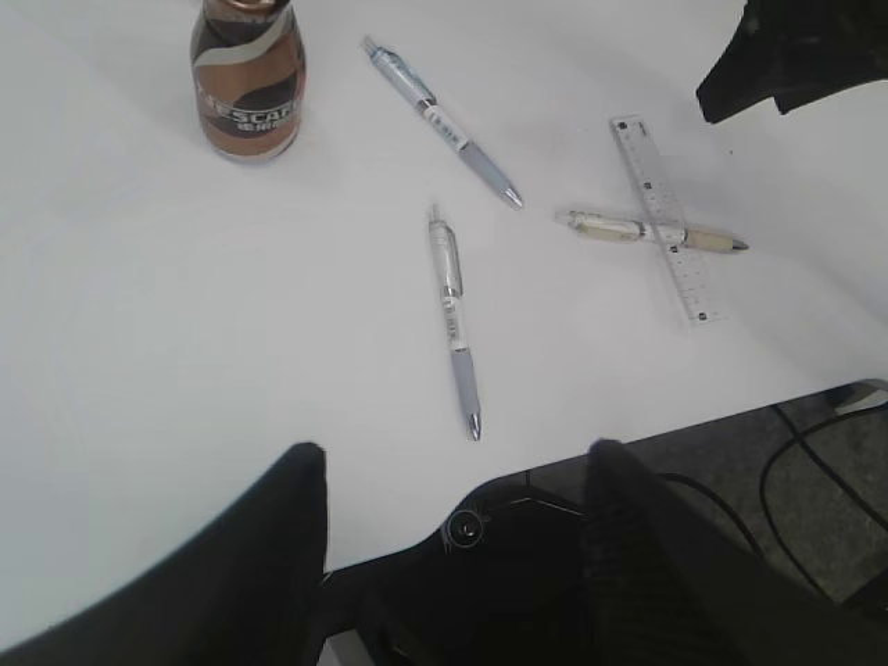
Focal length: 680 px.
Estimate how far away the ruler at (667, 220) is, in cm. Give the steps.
Real size ≈ 15.9 cm
Opposite edges: (623, 116), (710, 322)
Size in pixels = √((710 - 623)² + (322 - 116)²) = 224 px
Distance = focal length × real size / size in pixels = 680 × 15.9 / 224 = 48.3 cm
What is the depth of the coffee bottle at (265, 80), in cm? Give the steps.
Real size ≈ 5.3 cm
Opposite edges: (194, 80), (304, 80)
Size in pixels = 304 - 194 = 110 px
Distance = focal length × real size / size in pixels = 680 × 5.3 / 110 = 32.8 cm
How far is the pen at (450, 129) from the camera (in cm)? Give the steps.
Real size ≈ 15.1 cm
Opposite edges: (365, 38), (522, 206)
Size in pixels = √((522 - 365)² + (206 - 38)²) = 230 px
Distance = focal length × real size / size in pixels = 680 × 15.1 / 230 = 44.6 cm
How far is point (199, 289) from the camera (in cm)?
38.6
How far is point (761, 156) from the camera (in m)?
0.52
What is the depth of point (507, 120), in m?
0.47
